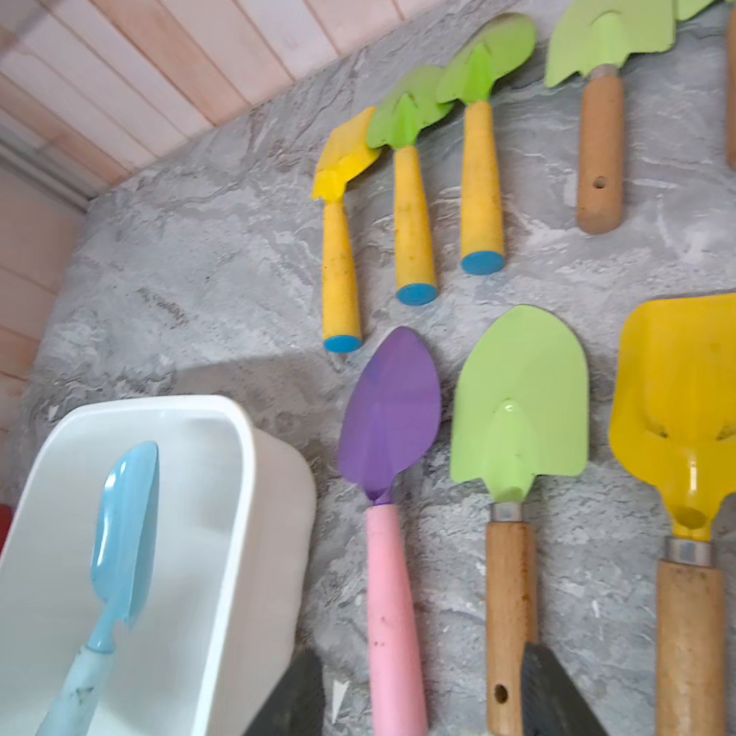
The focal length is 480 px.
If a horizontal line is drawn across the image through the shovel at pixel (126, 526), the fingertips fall below it.
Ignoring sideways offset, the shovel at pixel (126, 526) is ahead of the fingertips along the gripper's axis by 13.0cm.
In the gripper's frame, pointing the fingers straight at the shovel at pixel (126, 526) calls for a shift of 15.5cm left and 7.6cm down.
